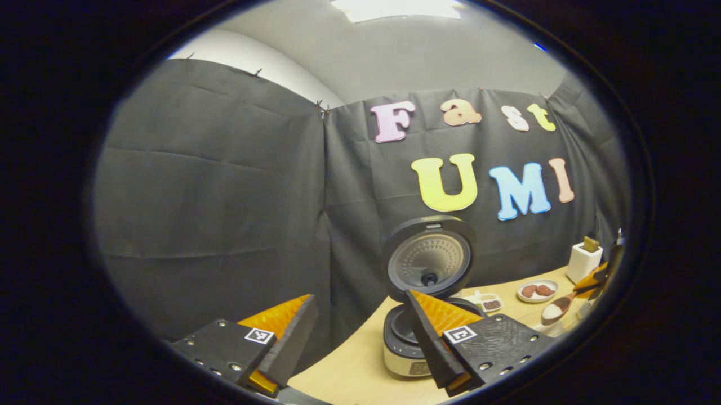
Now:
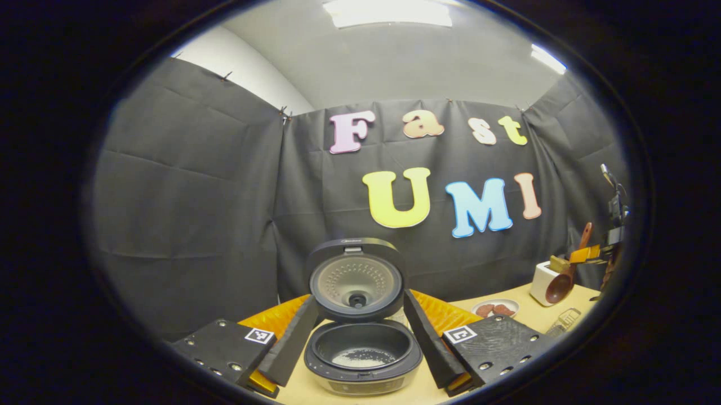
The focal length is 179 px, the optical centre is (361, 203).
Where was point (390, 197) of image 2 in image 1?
[439, 182]
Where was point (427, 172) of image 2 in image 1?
[471, 157]
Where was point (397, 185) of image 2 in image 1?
[445, 170]
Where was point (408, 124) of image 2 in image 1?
[447, 113]
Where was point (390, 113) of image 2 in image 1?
[428, 102]
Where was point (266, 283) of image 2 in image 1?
[320, 273]
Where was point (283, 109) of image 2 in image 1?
[318, 103]
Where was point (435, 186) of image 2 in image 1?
[480, 171]
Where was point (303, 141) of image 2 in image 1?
[346, 132]
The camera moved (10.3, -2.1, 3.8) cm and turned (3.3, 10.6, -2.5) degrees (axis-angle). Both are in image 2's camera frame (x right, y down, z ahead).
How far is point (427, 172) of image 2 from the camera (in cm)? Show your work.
Match in image 1: (471, 157)
Lens distortion: too large to triangulate
Depth by eye ~ 88.8 cm
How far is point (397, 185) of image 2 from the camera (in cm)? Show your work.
Match in image 1: (445, 170)
Lens distortion: too large to triangulate
Depth by eye ~ 91.3 cm
